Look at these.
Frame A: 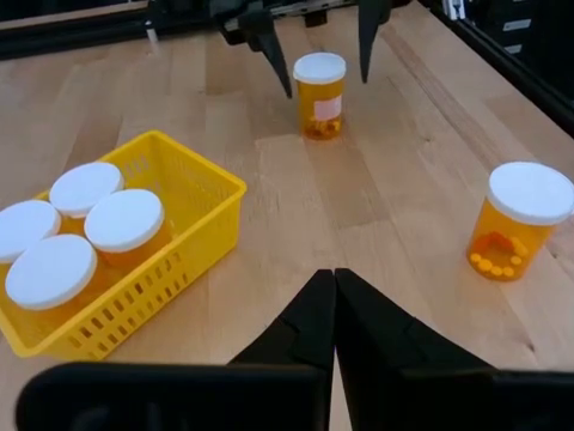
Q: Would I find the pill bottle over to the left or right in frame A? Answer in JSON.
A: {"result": "right"}
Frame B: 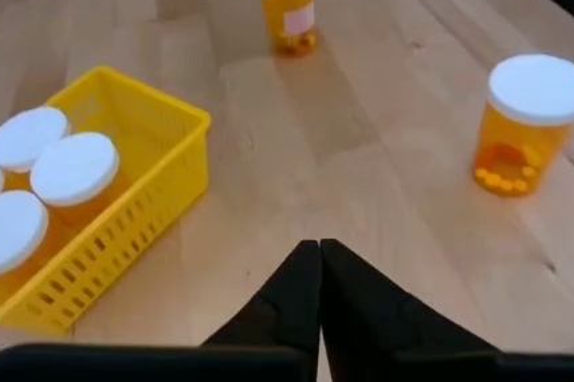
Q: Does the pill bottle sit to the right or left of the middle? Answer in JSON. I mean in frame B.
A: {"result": "right"}
